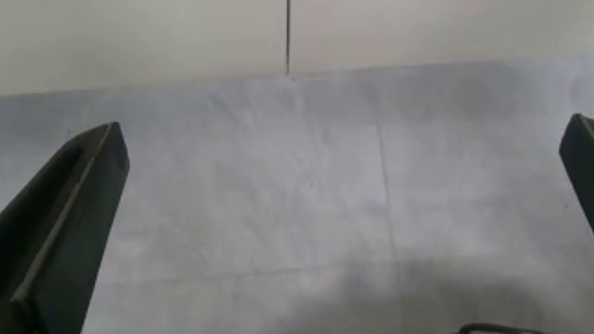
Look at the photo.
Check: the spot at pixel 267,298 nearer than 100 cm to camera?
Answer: Yes
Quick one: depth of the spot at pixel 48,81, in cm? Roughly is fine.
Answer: 64 cm or so.
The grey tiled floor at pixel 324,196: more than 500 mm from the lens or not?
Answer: Yes
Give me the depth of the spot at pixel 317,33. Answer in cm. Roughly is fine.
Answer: The depth is 60 cm.
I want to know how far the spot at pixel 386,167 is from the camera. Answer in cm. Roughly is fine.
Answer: That's 76 cm.
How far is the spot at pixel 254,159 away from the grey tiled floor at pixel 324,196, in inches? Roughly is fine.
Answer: 4 in or so.
